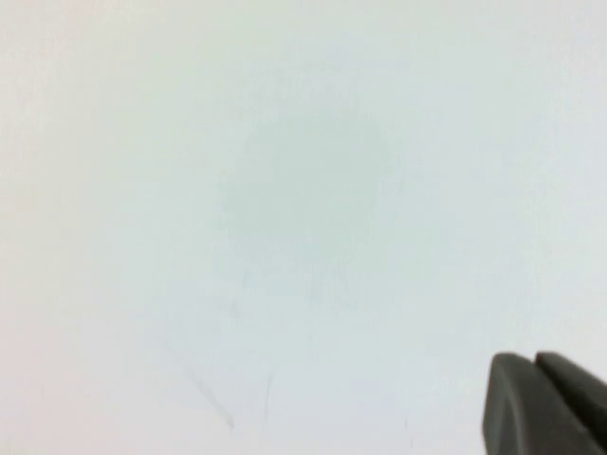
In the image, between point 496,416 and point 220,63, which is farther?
point 220,63

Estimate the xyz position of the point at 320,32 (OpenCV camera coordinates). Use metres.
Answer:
(0.012, -0.136, 0.379)

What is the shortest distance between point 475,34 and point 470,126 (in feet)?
0.189

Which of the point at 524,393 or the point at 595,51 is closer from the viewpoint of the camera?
the point at 524,393

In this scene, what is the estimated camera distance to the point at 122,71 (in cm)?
40.1

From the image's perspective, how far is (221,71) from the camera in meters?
0.392

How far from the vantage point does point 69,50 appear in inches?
15.91

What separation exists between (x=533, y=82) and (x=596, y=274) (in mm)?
130

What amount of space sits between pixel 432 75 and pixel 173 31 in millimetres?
176

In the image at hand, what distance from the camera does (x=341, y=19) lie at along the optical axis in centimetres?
37.7

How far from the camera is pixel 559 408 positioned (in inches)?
3.59

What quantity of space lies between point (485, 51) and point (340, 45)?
9.2 centimetres

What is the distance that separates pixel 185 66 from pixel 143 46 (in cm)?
3.2

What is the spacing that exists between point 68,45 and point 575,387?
0.403m

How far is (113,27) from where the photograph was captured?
397 mm

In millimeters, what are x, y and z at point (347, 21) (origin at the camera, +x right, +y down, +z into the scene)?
(30, -143, 377)

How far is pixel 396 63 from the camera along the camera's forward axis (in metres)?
0.377

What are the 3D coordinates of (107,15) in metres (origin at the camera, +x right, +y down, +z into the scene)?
(-0.132, -0.153, 0.396)

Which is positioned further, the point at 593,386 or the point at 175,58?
the point at 175,58

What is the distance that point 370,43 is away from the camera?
0.377 meters

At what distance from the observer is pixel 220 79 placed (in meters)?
0.393
